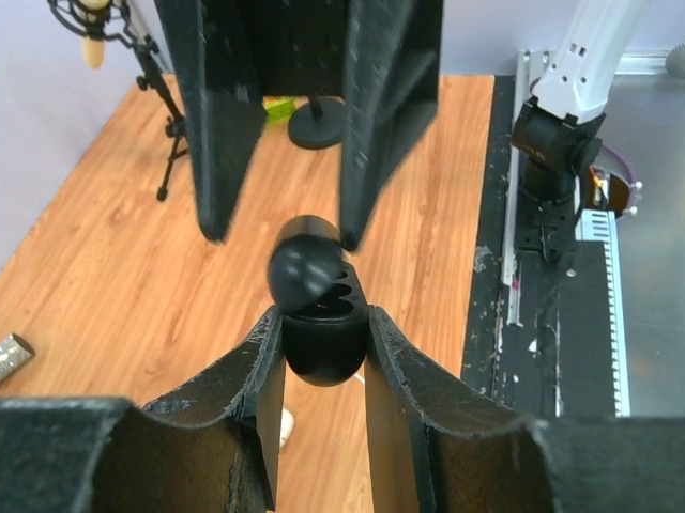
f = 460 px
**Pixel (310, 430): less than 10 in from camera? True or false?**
false

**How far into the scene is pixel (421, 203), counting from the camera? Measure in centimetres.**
65 cm

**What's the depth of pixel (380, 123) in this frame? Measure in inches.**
6 in

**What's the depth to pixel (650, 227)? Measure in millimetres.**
572 mm

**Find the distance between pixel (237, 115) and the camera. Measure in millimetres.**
165 mm

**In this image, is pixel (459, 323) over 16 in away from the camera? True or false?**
true

